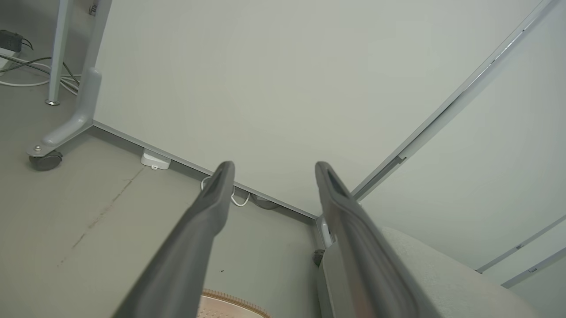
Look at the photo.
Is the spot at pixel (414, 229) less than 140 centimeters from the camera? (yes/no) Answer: yes
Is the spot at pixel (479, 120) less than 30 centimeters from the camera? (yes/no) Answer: no
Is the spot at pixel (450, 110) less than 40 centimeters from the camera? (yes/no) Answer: no
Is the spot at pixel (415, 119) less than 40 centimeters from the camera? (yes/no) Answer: no
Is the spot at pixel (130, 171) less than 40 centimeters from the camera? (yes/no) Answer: no
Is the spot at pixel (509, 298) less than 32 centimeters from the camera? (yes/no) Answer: no
